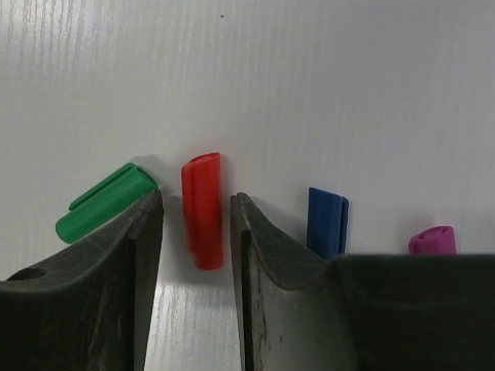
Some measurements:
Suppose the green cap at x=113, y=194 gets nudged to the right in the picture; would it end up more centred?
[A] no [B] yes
[B] yes
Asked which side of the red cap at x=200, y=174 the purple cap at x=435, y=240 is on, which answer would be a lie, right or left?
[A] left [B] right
[A] left
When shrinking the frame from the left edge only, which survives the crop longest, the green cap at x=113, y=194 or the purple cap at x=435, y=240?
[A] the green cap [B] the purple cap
[B] the purple cap
